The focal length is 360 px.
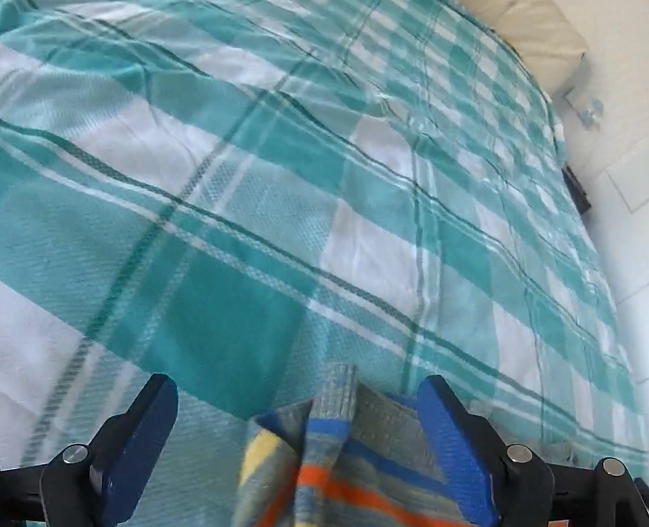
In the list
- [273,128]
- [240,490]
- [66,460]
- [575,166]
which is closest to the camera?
[66,460]

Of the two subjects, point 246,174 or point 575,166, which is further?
point 575,166

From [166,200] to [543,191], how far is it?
84.5 centimetres

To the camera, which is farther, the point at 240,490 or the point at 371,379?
the point at 371,379

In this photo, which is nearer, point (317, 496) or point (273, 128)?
point (317, 496)

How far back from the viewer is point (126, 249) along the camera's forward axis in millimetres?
159

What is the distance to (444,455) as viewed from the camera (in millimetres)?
85

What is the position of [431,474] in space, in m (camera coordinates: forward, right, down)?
(0.187, 0.067, 0.126)

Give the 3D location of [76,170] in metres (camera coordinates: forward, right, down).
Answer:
(0.164, -0.137, -0.055)

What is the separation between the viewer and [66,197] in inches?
6.01

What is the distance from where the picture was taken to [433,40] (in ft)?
2.84

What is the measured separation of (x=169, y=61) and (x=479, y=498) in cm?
34.7

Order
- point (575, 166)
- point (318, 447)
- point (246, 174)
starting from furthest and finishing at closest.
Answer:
point (575, 166) > point (246, 174) > point (318, 447)

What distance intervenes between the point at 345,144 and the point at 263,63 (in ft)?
0.43

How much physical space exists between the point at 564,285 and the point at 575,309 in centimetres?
4.4

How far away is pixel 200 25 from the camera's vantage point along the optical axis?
0.33 meters

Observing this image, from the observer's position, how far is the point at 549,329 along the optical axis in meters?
0.37

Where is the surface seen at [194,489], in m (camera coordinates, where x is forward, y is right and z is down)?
(0.126, -0.054, 0.096)

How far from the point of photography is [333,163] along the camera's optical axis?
296 mm

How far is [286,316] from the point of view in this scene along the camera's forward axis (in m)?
0.19

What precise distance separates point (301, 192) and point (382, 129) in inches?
7.48

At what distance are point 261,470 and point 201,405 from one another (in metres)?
0.04

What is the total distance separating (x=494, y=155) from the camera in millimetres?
636
